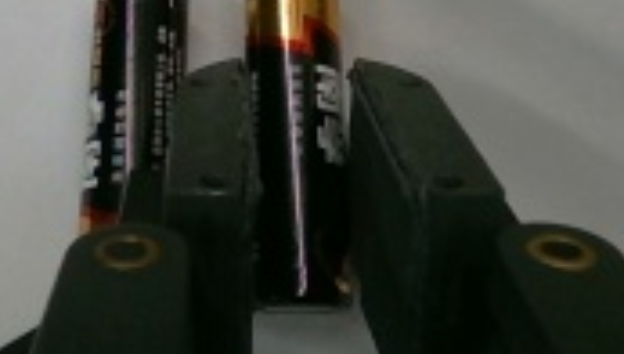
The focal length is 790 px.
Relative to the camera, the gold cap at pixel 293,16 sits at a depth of 10 centimeters.
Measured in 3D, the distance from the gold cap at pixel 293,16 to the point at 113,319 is 5 centimeters.
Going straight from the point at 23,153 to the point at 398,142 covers 6 centimeters.
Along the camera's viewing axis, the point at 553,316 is 6 centimeters out.
